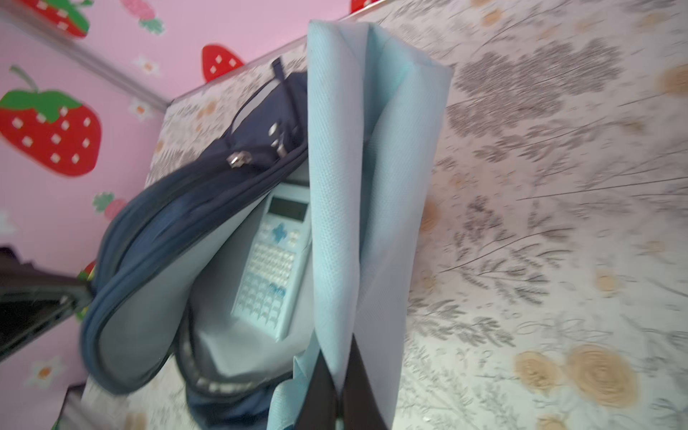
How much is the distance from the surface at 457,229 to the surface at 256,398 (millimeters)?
263 millimeters.
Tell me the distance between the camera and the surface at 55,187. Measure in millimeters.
558 millimeters.
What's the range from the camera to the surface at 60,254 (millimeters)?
560 millimeters.
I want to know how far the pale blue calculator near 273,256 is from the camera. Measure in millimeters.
273 millimeters.
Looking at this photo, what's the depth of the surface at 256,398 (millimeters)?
241 millimeters.
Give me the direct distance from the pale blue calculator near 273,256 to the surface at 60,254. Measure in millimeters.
647 millimeters.
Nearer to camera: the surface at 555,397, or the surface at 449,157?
The surface at 555,397.
